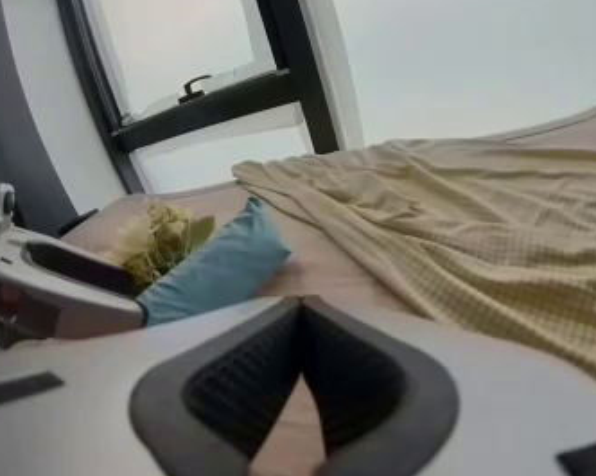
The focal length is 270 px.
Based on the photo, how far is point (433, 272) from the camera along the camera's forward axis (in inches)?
8.38

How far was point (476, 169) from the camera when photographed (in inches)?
12.21

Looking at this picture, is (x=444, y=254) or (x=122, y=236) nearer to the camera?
(x=444, y=254)

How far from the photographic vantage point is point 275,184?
1.527ft

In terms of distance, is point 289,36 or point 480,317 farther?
point 289,36

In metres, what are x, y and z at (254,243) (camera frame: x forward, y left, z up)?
(0.247, 0.039, -0.006)

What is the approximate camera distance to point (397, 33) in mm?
577

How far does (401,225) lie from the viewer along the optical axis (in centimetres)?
26.2

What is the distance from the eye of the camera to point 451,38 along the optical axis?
0.547 meters

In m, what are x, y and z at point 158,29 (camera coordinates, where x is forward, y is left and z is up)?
(0.716, 0.518, 0.717)

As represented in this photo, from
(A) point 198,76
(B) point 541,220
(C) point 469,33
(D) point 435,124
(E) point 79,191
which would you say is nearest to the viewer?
(B) point 541,220

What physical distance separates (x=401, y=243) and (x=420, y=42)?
670 mm

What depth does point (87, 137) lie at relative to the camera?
0.882 metres

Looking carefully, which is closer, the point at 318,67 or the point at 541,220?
the point at 541,220

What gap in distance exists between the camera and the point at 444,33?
1.783ft

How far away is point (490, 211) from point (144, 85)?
3.858ft

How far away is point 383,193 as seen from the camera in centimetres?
31.4

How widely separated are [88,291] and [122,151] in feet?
3.774

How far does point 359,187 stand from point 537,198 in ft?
0.684

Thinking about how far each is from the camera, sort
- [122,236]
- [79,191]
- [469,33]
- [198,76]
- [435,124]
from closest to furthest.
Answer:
[122,236]
[469,33]
[435,124]
[198,76]
[79,191]

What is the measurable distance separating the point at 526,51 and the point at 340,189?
747mm

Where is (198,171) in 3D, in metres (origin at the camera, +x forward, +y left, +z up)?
(1.027, 0.402, 0.253)

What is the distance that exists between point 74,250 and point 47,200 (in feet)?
3.714
